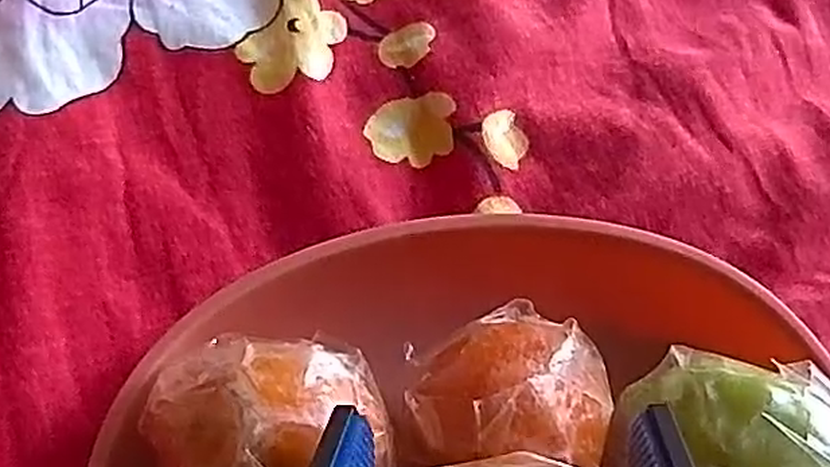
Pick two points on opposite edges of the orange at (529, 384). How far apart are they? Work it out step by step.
Actual span ≈ 3.6 cm
Endpoints: (411, 383), (610, 386)
Span in pixels = sqrt((610 - 411)^2 + (386 - 383)^2) = 199 px
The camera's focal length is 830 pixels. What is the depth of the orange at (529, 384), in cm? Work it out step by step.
Distance from the camera = focal length * actual span / span in pixels = 830 * 3.6 / 199 = 15.0 cm
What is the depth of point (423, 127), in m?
0.197
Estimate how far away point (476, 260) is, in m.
0.170
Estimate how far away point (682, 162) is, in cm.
20.4
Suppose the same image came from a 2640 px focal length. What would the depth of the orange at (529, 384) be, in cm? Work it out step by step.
Distance from the camera = focal length * actual span / span in pixels = 2640 * 3.6 / 199 = 47.8 cm
